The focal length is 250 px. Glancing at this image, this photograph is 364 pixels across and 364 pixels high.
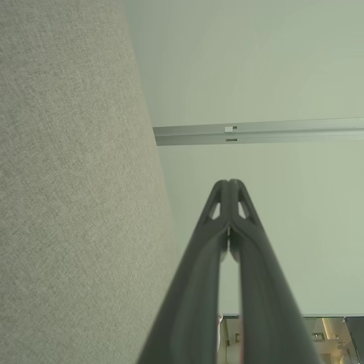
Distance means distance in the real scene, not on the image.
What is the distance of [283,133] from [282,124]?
0.092ft

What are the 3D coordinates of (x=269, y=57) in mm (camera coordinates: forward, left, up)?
(602, -225, 320)

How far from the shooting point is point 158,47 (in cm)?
65.1

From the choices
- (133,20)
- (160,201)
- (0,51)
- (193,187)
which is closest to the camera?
(0,51)

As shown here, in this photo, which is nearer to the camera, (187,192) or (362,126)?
(362,126)

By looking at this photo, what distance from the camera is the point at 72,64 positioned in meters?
0.217

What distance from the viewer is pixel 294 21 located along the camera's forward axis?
551 millimetres

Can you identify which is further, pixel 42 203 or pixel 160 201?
pixel 160 201

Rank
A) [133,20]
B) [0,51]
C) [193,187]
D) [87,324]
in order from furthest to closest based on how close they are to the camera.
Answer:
[193,187], [133,20], [87,324], [0,51]

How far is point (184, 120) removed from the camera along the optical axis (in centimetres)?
75.1

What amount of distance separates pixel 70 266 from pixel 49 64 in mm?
154

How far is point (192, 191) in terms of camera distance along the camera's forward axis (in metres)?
0.873

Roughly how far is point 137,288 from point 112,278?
0.069 m

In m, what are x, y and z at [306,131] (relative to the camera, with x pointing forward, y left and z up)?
(0.677, -0.365, 0.148)

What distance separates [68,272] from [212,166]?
62.9 cm

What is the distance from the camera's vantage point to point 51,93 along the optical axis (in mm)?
194

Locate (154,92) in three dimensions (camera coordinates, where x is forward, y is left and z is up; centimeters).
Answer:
(72.3, 7.7, 25.5)

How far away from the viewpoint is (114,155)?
28.1 centimetres

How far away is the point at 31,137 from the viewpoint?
0.581 feet

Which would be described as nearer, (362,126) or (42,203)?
(42,203)

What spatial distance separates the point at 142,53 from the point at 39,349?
2.189ft

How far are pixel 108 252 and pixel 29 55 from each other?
18.2cm

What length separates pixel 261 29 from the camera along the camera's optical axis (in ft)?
1.886
